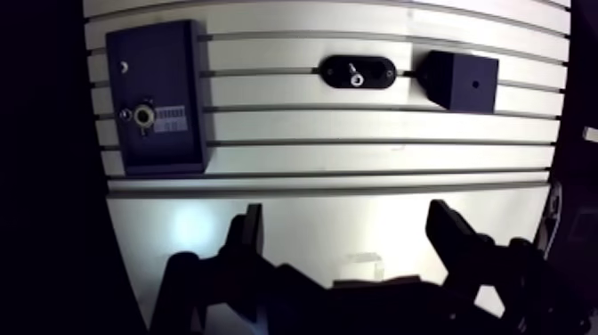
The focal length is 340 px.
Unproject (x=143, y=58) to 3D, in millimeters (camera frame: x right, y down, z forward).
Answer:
(-198, -156, 427)

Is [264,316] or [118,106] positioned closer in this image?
[264,316]

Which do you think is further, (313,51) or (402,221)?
(402,221)

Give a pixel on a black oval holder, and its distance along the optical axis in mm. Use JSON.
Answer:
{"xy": [377, 74], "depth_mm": 434}

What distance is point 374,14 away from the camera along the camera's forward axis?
0.417 meters

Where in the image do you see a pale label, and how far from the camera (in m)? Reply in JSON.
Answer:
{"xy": [172, 118], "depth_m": 0.460}

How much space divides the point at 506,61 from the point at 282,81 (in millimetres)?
358

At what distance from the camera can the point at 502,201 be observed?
1.712 feet

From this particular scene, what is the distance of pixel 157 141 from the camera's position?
471 mm

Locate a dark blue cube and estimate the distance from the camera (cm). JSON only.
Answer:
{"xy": [457, 81], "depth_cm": 38.3}

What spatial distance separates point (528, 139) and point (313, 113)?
387 mm

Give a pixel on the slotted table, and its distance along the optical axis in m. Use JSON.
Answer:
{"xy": [294, 155], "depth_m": 0.492}

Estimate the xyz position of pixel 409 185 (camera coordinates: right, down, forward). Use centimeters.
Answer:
(19.5, 2.3, 51.6)

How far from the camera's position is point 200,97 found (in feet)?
1.450

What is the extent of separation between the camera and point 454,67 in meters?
0.377

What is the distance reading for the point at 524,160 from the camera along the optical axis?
19.78 inches

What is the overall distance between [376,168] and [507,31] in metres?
0.311

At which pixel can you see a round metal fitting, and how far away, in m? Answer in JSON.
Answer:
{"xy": [142, 115], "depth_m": 0.454}

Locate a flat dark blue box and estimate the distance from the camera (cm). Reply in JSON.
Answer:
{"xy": [155, 53], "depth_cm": 42.6}

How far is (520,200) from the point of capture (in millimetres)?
522

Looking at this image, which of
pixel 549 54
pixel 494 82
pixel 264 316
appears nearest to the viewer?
pixel 264 316

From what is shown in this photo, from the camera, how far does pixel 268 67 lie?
0.443m

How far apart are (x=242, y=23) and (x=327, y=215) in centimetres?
30.5
